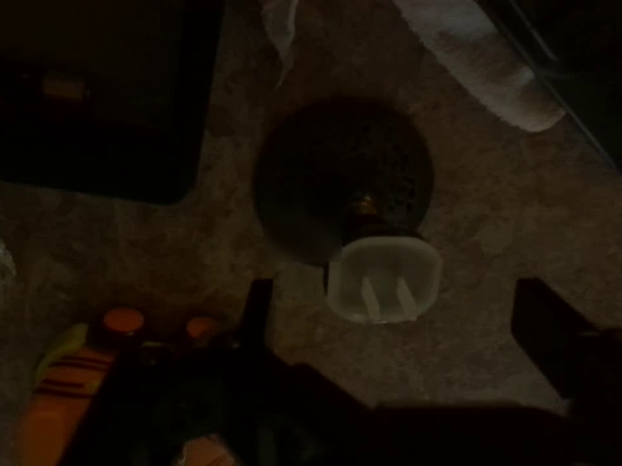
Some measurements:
**Question:** Can you see whether the white two-prong plug adapter at (385, 279) or the black box at (130, 164) is farther from the camera? Use a full sentence.
**Answer:** Of the white two-prong plug adapter at (385, 279) and the black box at (130, 164), the one sitting further away is the black box.

**Question:** Distance of pixel (480, 273) from the lens? Report lengths in cm. Tell me briefly.
**Answer:** The depth at pixel (480, 273) is 28.2 cm.

**Question:** What's the z-distance of pixel (429, 268) from the camera? Report lengths in cm. Tell me briefly.
**Answer:** The z-distance from the camera to pixel (429, 268) is 16.9 cm.

